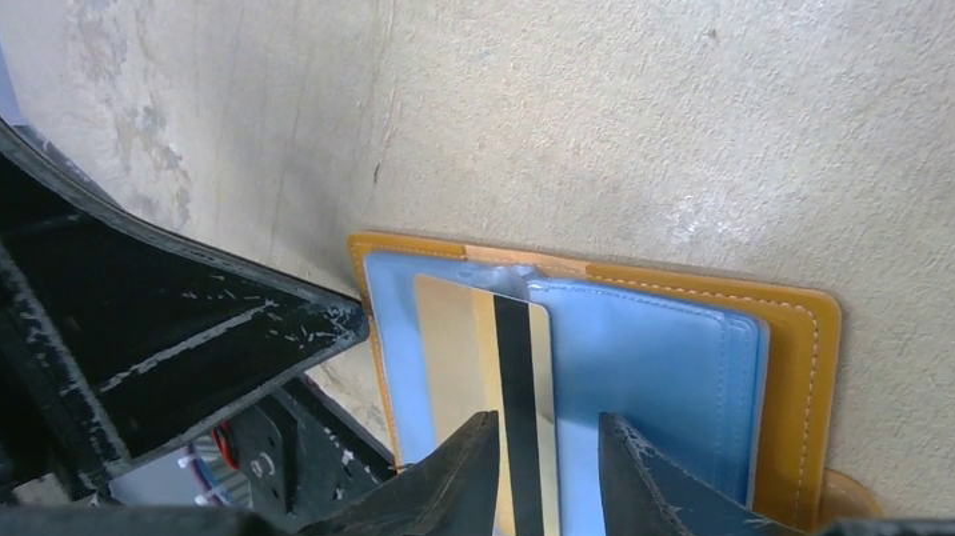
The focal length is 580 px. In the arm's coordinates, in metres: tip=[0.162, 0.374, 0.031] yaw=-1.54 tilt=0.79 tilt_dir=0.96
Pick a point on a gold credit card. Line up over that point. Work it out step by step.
Gold credit card: at (478, 360)
Going straight down, the gripper lands at: (573, 413)
Offset right in the picture ≈ -0.035 m
Offset up in the picture ≈ 0.006 m
Picture right, in the arm's axes = (cos(yaw), sin(yaw)) = (cos(-1.54), sin(-1.54)) = (0.031, -1.000)
Picture up, in the arm's axes = (-sin(yaw), cos(yaw)) = (1.000, 0.031)
Move = offset right * picture right + offset up * picture up = -0.035 * (0.031, -1.000) + 0.006 * (1.000, 0.031) = (0.005, 0.035) m
Target = tip + move = (0.162, 0.374) + (0.005, 0.035) = (0.167, 0.409) m
Length of the move = sqrt(0.005^2 + 0.035^2) = 0.035 m
Lined up to begin with (within 0.02 m)? 0.035 >= 0.02, so no
